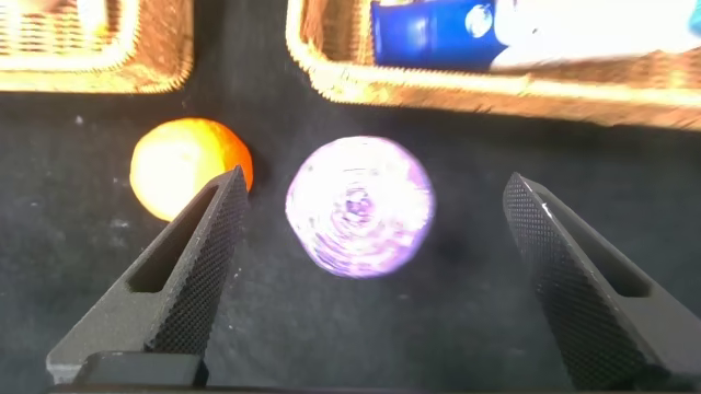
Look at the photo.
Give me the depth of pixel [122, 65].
217 mm
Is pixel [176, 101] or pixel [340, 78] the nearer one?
pixel [340, 78]
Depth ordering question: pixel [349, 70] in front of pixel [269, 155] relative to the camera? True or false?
true
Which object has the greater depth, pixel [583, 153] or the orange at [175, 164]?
pixel [583, 153]
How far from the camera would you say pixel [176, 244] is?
89 mm
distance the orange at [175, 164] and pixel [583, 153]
275 mm
